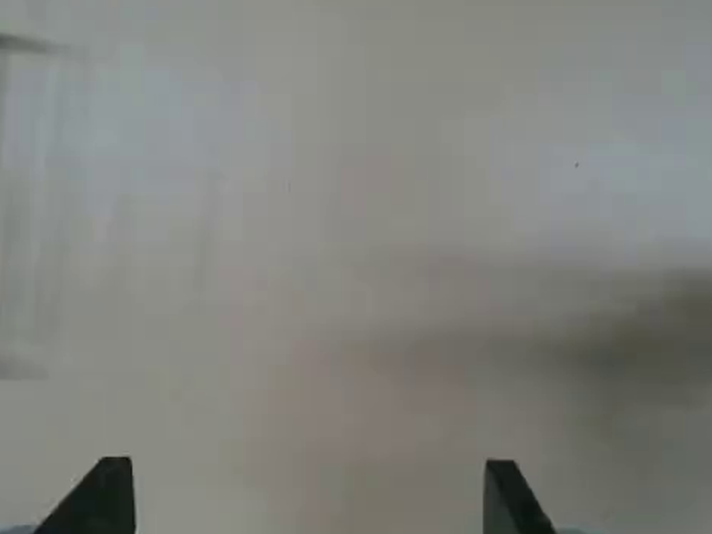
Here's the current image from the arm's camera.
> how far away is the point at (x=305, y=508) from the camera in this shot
About 25.6 in from the camera.
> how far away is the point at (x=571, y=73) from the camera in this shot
About 24.2 in from the camera.
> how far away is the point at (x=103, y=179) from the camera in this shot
About 23.1 in from the camera.
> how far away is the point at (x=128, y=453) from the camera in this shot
About 24.6 in from the camera.
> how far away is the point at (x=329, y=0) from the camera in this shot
About 23.0 in from the camera.
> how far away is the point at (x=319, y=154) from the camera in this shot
About 23.7 in from the camera.
